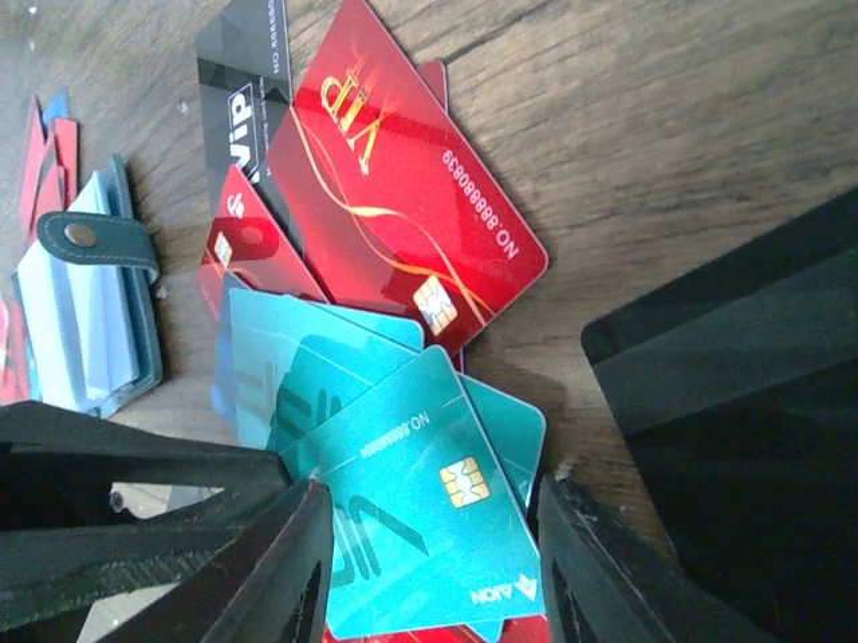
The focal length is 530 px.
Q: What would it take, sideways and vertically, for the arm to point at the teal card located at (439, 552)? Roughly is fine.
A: Right 0cm, down 2cm
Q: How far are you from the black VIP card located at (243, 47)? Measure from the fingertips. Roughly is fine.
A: 15cm
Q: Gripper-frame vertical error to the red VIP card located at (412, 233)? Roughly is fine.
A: Up 4cm
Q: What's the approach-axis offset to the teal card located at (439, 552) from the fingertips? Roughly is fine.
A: 1cm
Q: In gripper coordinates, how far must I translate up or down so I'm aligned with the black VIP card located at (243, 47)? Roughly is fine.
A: Up 8cm
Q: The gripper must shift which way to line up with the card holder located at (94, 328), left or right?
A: Left
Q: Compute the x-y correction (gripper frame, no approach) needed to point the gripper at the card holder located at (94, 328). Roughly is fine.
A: Left 16cm, down 3cm
